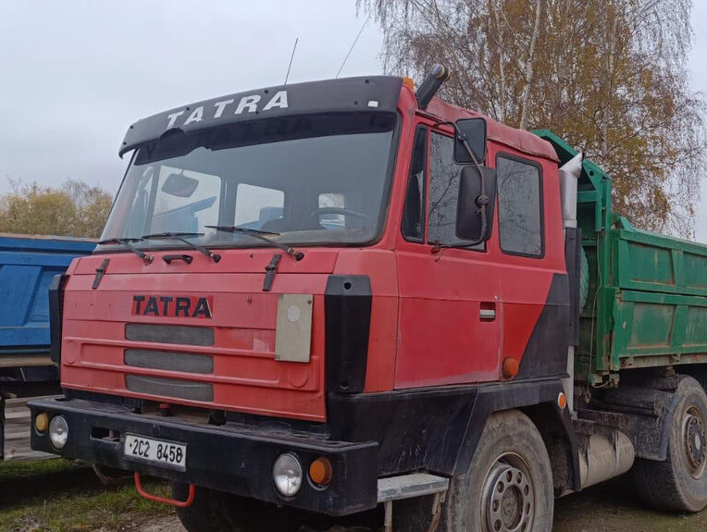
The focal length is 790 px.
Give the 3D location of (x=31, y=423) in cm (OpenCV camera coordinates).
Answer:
(-177, 87, 458)

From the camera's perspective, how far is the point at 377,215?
352cm

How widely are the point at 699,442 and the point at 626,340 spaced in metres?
1.61

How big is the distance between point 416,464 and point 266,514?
6.11ft

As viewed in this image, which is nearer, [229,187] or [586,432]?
[229,187]

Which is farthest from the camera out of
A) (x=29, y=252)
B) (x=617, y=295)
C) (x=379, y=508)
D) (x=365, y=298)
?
(x=29, y=252)

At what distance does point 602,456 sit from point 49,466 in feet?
17.1

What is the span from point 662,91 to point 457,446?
14.7m

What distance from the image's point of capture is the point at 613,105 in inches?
629

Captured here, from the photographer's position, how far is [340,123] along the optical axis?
150 inches

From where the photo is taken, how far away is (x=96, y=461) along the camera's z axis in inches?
161

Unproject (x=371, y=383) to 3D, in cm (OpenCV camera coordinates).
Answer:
(8, 49, 334)

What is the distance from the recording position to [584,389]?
5246mm

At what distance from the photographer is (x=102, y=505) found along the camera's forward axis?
250 inches

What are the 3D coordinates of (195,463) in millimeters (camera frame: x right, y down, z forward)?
(-687, 868, 3578)

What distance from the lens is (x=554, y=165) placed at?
4746 mm

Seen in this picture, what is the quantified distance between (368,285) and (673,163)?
1479 cm

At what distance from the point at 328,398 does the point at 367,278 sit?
1.71 ft

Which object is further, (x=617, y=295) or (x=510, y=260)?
(x=617, y=295)

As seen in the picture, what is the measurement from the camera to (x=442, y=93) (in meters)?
16.2

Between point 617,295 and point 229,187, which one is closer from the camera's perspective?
point 229,187

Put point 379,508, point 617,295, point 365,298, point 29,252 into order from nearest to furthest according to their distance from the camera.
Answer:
point 365,298 < point 379,508 < point 617,295 < point 29,252

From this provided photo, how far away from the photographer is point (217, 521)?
494 centimetres
